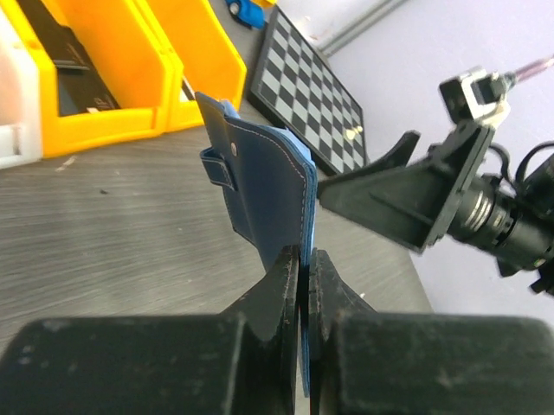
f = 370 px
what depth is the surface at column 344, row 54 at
0.922 m
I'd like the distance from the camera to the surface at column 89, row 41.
0.371 m
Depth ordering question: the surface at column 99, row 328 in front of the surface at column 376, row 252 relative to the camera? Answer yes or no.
yes
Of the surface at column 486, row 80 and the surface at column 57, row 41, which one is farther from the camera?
the surface at column 57, row 41
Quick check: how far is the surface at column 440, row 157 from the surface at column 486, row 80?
0.095 m
